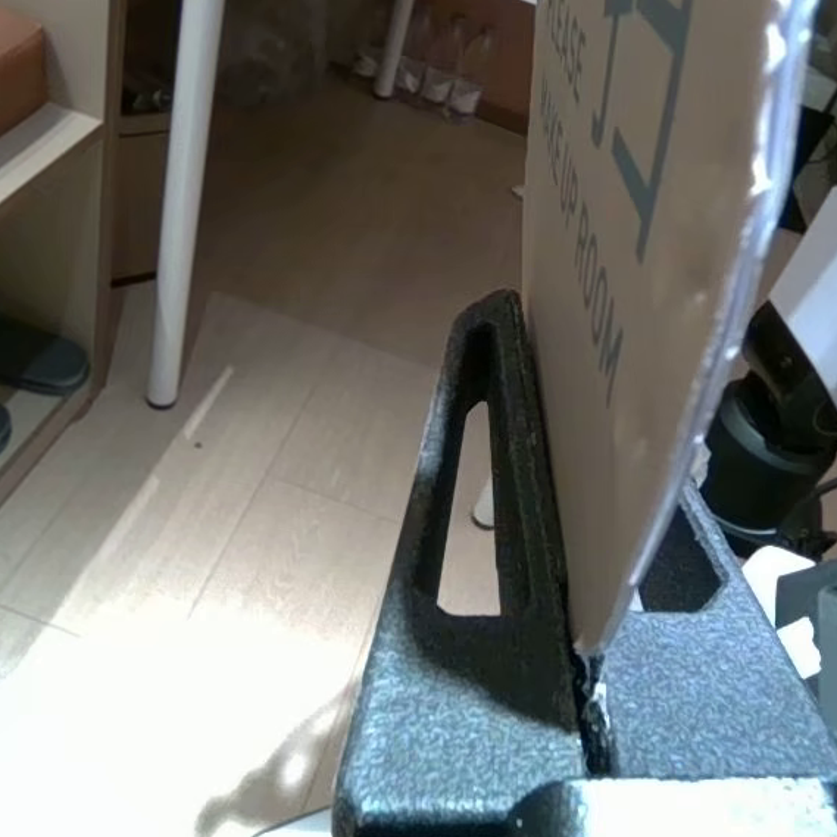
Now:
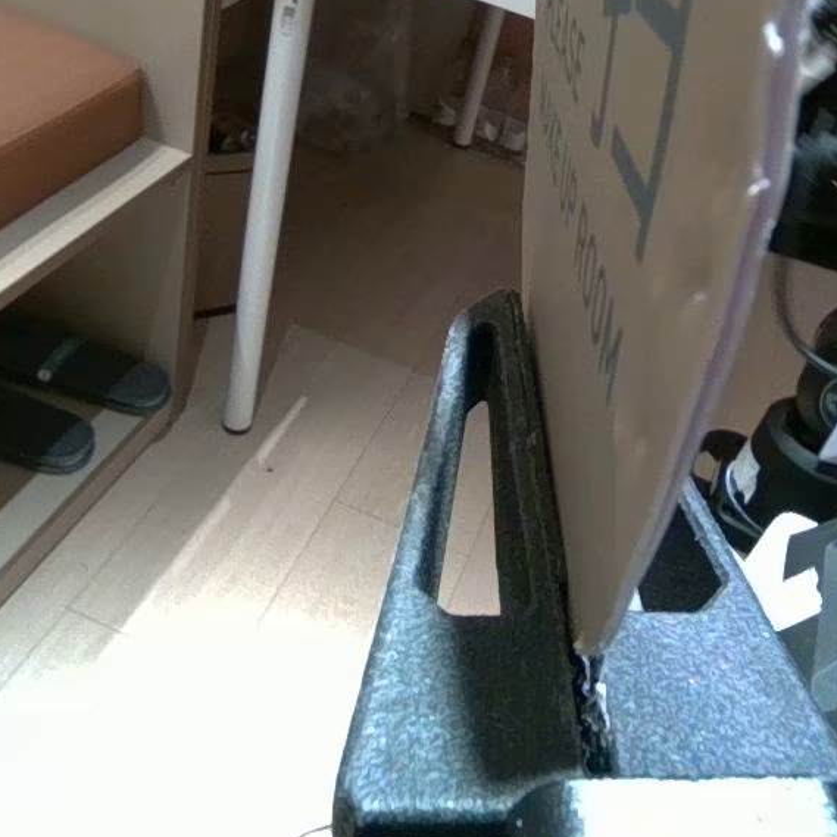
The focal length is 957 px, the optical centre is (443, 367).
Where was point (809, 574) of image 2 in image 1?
[803, 624]
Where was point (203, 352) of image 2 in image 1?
[122, 323]
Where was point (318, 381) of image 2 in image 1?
[244, 350]
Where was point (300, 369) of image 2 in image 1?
[225, 338]
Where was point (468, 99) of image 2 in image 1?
[388, 49]
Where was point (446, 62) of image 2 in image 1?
[364, 10]
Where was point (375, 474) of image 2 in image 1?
[308, 444]
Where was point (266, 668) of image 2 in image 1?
[204, 653]
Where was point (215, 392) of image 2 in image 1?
[137, 365]
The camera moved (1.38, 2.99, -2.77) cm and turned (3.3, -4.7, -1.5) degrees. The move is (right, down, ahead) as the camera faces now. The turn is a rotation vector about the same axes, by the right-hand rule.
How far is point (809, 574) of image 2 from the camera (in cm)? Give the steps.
Match in image 1: (803, 624)
Lens distortion: small
With the camera's turn undone = (803, 624) rotated by (-3.3, 4.7, 1.5) degrees = (895, 705)
Parallax in y = 705 − 574 = 131 px
Pixels from centre = 705 − 367 = 338 px
Depth = (focal length × move down − pixels from centre × move ahead) / parallax = (957 × 2.99 − 338 × (-2.77)) / 131 = (2861.43 − (-936.26)) / 131 = 3797.69 / 131 = 29.0 cm
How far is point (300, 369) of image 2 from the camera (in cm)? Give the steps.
Match in image 1: (225, 338)
Lens distortion: small
With the camera's turn undone = (225, 338) rotated by (-3.3, 4.7, 1.5) degrees = (306, 389)
Parallax in y = 389 − 369 = 20 px
Pixels from centre = 389 − 367 = 22 px
Depth = (focal length × move down − pixels from centre × move ahead) / parallax = (957 × 2.99 − 22 × (-2.77)) / 20 = (2861.43 − (-60.94)) / 20 = 2922.37 / 20 = 146.1 cm
